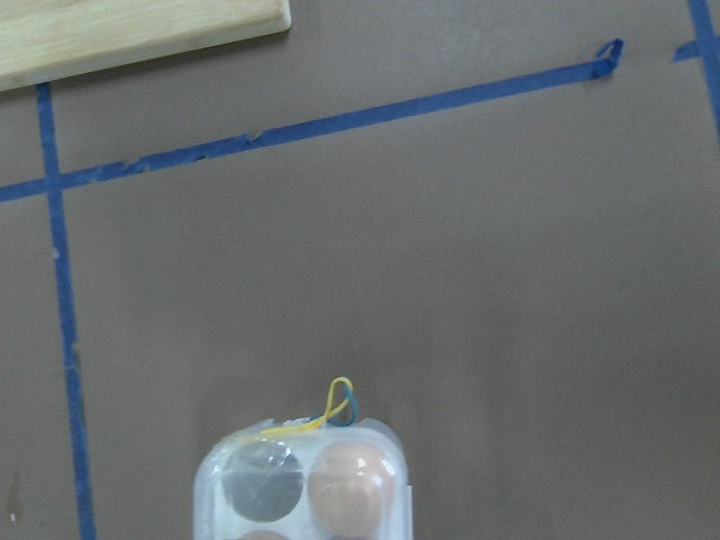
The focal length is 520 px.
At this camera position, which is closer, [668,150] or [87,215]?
[668,150]

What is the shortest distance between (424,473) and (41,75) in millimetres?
335

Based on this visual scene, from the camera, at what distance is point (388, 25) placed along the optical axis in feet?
1.028

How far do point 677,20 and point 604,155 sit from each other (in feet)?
0.289

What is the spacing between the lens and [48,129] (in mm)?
332

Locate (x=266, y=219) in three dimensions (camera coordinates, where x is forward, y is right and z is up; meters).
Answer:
(0.313, -0.057, 0.029)

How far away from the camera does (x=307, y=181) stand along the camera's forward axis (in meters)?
0.312

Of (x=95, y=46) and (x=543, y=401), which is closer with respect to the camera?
(x=543, y=401)

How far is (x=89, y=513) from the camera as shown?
31.3 centimetres

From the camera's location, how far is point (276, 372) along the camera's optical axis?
0.306 m

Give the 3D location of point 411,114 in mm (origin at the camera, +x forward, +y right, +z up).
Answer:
(308, 29, 91)

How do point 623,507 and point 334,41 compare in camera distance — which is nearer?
point 623,507

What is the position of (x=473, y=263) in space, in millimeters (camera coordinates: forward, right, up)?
(298, 64, 3)

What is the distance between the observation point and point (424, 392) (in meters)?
0.296

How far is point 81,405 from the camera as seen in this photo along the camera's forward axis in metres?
0.318

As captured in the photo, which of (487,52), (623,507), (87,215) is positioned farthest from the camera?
(87,215)

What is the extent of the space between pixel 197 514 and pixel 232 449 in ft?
0.121

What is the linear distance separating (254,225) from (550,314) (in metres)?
0.179

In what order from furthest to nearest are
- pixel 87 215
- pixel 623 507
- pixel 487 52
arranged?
1. pixel 87 215
2. pixel 487 52
3. pixel 623 507

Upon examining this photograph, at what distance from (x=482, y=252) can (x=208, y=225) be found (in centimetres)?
16.4

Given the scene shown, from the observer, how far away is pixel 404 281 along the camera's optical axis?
0.301 metres

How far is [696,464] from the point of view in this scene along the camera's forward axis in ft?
0.909

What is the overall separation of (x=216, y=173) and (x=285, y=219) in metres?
0.052
